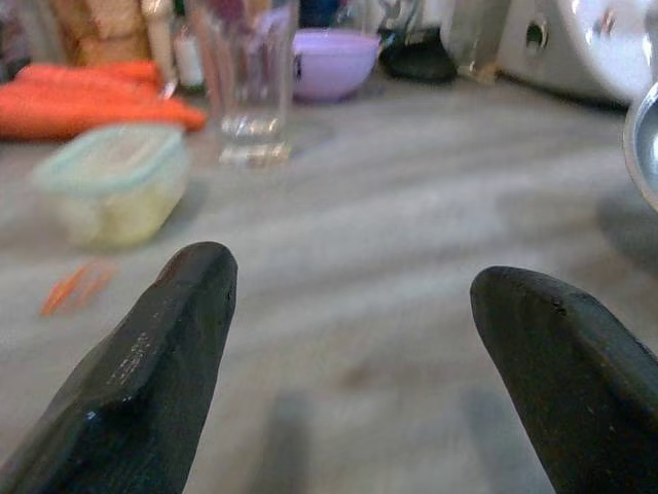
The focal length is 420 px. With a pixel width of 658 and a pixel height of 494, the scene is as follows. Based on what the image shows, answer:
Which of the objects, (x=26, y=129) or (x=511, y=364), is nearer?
(x=511, y=364)

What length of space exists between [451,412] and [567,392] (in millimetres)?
89

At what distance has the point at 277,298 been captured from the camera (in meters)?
0.202

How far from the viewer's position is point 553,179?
1.038 ft

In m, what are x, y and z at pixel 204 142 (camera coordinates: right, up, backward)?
(-0.117, 0.091, -0.371)

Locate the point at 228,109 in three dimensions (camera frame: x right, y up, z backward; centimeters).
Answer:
(-8.0, 10.1, -31.0)

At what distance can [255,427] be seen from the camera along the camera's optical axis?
14.6 centimetres

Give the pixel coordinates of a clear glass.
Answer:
(248, 77)

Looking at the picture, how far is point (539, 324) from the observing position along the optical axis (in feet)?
0.254

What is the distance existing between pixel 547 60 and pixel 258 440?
21.23 inches

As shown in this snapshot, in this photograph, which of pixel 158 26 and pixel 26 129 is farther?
pixel 158 26

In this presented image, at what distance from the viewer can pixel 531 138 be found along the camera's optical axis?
0.391 m

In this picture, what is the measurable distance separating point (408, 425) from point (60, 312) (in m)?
0.164

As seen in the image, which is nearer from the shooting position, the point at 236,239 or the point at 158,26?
the point at 236,239

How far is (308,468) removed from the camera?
13.4 centimetres

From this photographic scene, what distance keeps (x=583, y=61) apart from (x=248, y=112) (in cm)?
36.1

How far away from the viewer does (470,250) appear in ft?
0.778

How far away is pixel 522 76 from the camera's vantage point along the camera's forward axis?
0.561 meters

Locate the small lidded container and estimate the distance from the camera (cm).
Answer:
(111, 182), 21.0 cm
